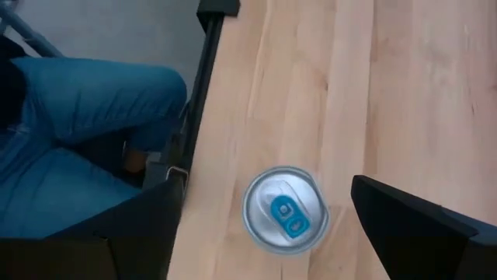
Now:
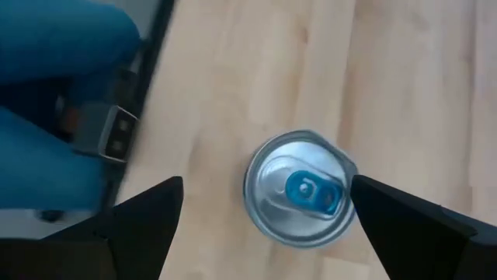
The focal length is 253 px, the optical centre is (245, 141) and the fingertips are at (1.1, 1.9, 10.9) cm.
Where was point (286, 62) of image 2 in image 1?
[310, 110]
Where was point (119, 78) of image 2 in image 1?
[171, 142]
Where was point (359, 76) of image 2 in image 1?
[380, 115]
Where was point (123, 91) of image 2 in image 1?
[175, 151]
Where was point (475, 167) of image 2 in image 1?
out of view
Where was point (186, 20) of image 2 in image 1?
[221, 83]
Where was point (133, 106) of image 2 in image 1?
[184, 161]
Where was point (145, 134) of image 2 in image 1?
[195, 183]
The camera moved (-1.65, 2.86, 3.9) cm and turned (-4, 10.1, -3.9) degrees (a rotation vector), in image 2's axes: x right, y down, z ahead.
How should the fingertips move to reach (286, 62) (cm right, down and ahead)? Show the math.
Match in image 1: (310, 110)
Lens distortion: small
Without the rotation = (310, 110) rotated by (4, -10.1, 3.9) degrees = (267, 96)
Shift in y = 96 - 62 = 34 px
Pixels from centre = 96 - 141 = -45 px
Depth = (focal length * move down - pixels from centre * move ahead) / shift = (253 * 2.86 - (-45) * 3.9) / 34 = (723.58 - (-175.5)) / 34 = 899.08 / 34 = 26.4 cm
Right of the camera = (x - centre x) * depth / focal length = (286 - 245) * 26.4 / 253 = 4.3 cm
Down from the camera = (y - centre y) * depth / focal length = (62 - 141) * 26.4 / 253 = -8.2 cm
Offset = (right, down, depth) - fingertips = (4.3, -8.2, 26.4) - (1.1, 1.9, 10.9) = (3.2, -10.1, 15.5) cm
Between the fingers? no
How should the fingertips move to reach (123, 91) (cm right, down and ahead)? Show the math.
Match in image 1: (175, 151)
Lens distortion: small
Without the rotation = (175, 151) rotated by (4, -10.1, 3.9) degrees = (124, 127)
Shift in y = 127 - 91 = 36 px
Pixels from centre = 127 - 141 = -14 px
Depth = (focal length * move down - pixels from centre * move ahead) / shift = (253 * 2.86 - (-14) * 3.9) / 36 = (723.58 - (-54.6)) / 36 = 778.18 / 36 = 21.6 cm
Right of the camera = (x - centre x) * depth / focal length = (123 - 245) * 21.6 / 253 = -10.4 cm
Down from the camera = (y - centre y) * depth / focal length = (91 - 141) * 21.6 / 253 = -4.3 cm
Offset = (right, down, depth) - fingertips = (-10.4, -4.3, 21.6) - (1.1, 1.9, 10.9) = (-11.5, -6.2, 10.7) cm
Between the fingers? no
